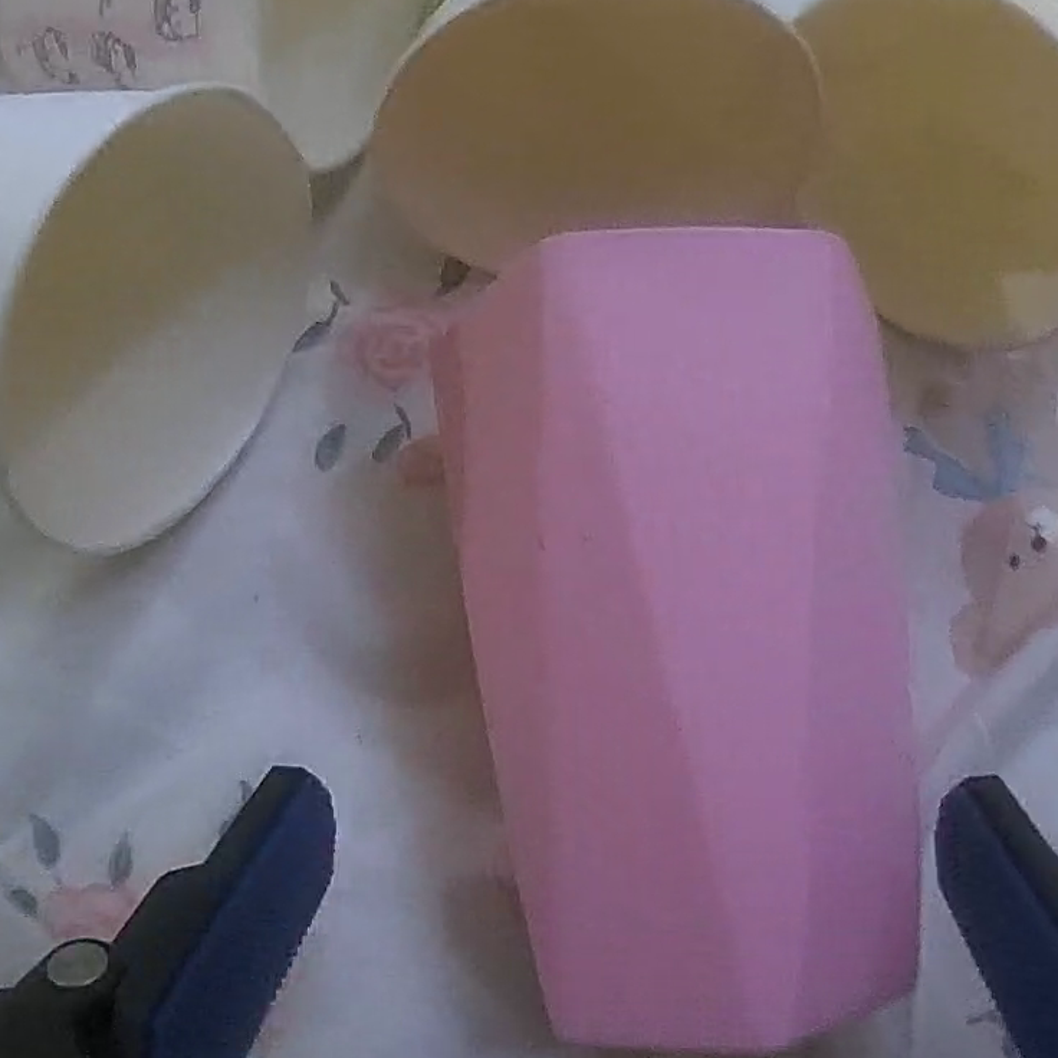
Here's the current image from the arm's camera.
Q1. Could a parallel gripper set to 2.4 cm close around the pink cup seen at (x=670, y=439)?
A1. no

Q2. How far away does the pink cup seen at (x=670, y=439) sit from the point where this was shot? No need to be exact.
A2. Close to 10 cm.

